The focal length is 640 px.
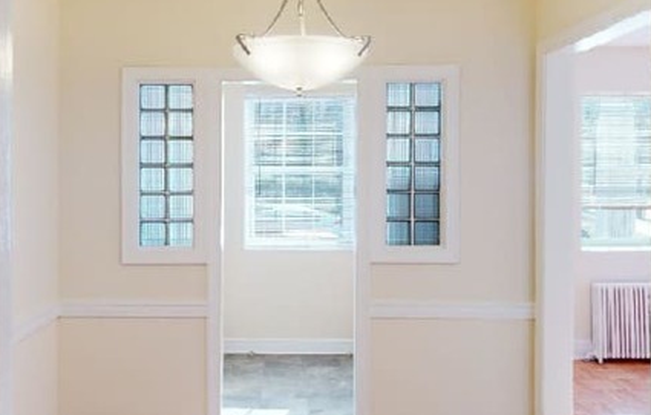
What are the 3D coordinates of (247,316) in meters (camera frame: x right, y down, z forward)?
(-0.70, 0.96, 5.70)

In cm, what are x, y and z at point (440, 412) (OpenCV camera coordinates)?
(61, 110, 351)

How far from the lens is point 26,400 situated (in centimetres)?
300

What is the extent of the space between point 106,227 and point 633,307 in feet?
14.1

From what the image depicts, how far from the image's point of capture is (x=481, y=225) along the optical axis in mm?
3479

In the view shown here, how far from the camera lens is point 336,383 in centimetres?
488

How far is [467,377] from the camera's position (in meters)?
3.51

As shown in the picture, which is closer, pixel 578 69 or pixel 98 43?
pixel 98 43

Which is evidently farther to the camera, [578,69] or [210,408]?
[578,69]

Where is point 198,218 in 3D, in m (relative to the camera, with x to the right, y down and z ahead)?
(-0.69, 0.06, 3.44)

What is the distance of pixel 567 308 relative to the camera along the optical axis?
11.2ft

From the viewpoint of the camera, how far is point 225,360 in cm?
547

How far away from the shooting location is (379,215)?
11.4ft

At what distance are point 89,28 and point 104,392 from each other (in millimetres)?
1959

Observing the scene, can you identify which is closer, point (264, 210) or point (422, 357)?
point (422, 357)

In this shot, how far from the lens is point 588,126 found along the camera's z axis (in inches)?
222

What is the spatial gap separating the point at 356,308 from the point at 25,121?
1.91 m

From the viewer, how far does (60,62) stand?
334cm

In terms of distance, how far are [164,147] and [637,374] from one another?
4047 mm

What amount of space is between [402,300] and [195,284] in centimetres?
111

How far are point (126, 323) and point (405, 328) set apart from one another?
150 centimetres
